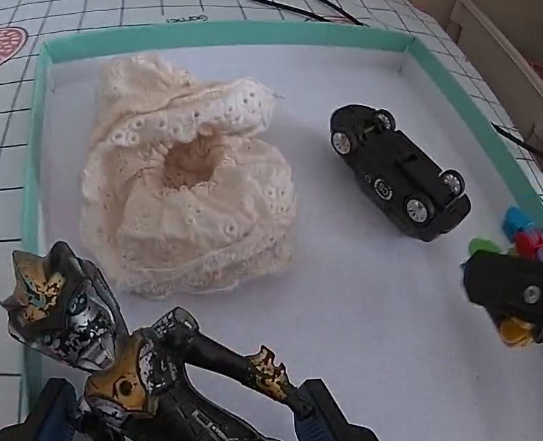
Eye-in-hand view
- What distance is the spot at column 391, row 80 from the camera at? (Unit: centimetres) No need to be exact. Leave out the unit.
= 27
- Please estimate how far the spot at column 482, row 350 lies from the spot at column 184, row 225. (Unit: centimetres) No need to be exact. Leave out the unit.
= 14
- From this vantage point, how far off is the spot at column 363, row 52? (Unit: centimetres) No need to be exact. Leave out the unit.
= 26
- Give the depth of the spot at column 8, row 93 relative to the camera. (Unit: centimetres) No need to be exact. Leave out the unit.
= 21
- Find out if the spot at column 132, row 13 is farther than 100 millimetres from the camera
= yep
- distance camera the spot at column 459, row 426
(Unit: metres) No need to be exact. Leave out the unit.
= 0.14
